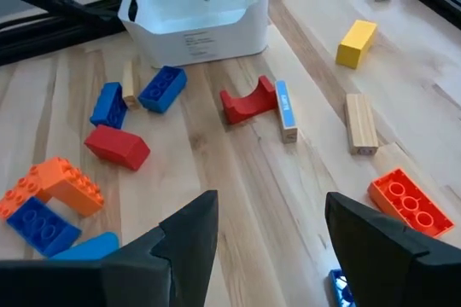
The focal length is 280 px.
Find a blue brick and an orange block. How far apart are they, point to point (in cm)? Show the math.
Blue brick: at (48, 233), depth ≈ 26.1 cm
Orange block: at (67, 183), depth ≈ 24.4 cm
Gap across the image ≈ 5.7 cm
Depth gap = 26.1 - 24.4 = 1.7 cm
Total distance = √(gap across the image² + depth gap²) = √(5.7² + 1.7²) = 5.9 cm
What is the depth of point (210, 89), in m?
0.37
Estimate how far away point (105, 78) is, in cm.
41.0
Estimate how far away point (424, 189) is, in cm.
26.4
